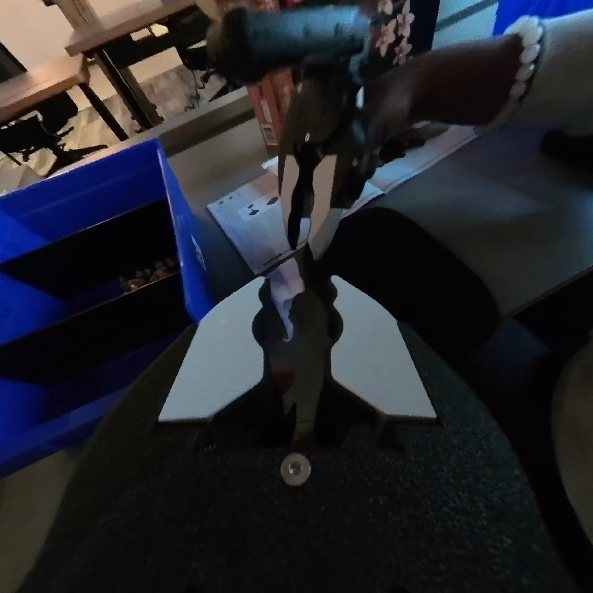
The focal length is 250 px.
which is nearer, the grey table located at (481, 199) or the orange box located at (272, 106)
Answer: the grey table
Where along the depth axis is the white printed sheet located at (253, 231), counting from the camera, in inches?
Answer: about 13.1 in
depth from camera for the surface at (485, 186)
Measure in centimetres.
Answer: about 28.7 cm
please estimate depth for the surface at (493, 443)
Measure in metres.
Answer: about 0.057 m
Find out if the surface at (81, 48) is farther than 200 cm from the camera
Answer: no
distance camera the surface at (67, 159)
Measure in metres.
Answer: about 1.966 m
